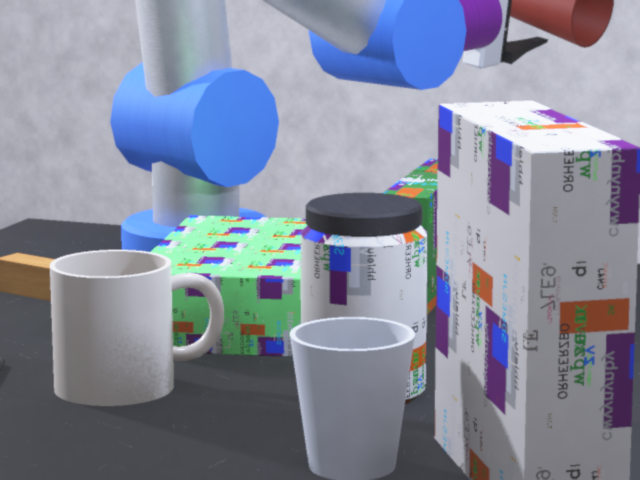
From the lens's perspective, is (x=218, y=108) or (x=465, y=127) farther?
(x=218, y=108)

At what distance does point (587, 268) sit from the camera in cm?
95.6

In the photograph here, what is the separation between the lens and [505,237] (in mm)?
985

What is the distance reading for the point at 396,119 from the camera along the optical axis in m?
4.034

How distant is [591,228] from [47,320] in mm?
598

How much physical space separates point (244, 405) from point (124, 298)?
0.107 m

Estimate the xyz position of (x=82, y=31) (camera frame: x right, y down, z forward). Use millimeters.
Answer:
(-570, -500, 4400)

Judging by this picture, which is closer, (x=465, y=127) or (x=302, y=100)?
(x=465, y=127)

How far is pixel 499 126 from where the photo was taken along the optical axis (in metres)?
1.016

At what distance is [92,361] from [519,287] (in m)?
0.358

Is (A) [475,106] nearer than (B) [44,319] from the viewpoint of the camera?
Yes

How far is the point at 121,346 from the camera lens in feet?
3.966

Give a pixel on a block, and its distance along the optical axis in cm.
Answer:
(26, 276), 150.0 cm

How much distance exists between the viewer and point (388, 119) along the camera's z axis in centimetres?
404.3

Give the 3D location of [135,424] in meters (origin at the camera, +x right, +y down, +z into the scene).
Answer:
(-0.119, 0.119, 1.178)

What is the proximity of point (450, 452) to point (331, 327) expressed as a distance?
10.5 centimetres

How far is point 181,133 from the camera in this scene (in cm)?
154.9

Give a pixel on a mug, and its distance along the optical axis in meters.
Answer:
[120, 326], 1.206 meters

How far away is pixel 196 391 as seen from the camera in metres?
1.247
